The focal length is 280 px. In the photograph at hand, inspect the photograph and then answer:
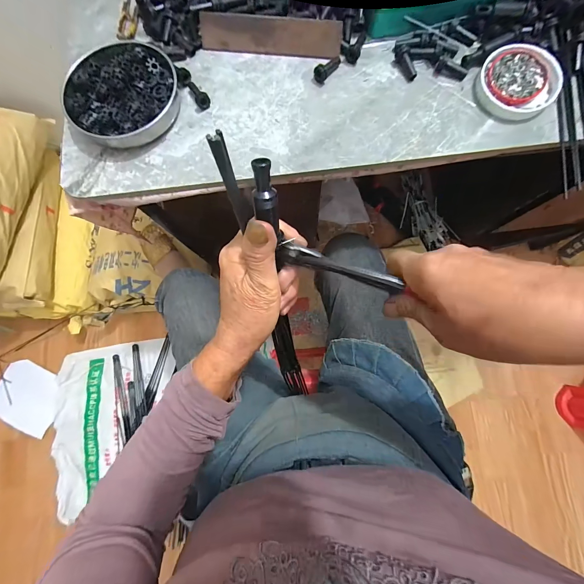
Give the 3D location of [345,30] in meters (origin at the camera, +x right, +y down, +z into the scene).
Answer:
(0.070, -0.341, 0.371)

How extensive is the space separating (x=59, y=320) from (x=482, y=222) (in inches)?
61.12

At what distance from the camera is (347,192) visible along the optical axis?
106.9 cm

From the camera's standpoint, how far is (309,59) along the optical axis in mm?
374

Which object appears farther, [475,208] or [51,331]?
[51,331]

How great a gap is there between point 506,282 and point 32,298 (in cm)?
118.7

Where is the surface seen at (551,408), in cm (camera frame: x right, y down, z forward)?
(94.8, 42.5, 104.0)

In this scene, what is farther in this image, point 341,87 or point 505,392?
point 505,392

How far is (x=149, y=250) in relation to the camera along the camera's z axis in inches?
35.14

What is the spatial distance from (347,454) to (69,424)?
125.3 cm

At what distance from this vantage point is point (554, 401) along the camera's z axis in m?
1.042

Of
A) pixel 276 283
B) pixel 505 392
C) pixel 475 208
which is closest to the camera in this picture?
pixel 276 283

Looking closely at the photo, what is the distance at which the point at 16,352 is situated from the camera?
1.161 meters

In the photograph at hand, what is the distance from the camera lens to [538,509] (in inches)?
39.49

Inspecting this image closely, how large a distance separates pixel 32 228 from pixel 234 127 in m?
0.936

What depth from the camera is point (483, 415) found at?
1042 mm

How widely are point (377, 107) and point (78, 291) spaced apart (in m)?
1.168

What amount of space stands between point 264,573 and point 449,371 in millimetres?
1074

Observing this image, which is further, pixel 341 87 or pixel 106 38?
pixel 106 38

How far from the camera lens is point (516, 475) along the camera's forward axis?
102.2 cm

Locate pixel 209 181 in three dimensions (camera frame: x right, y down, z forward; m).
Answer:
(-0.102, -0.137, 0.354)

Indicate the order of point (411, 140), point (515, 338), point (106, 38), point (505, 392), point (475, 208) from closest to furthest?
point (515, 338), point (411, 140), point (106, 38), point (475, 208), point (505, 392)

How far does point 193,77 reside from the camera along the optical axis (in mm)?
379
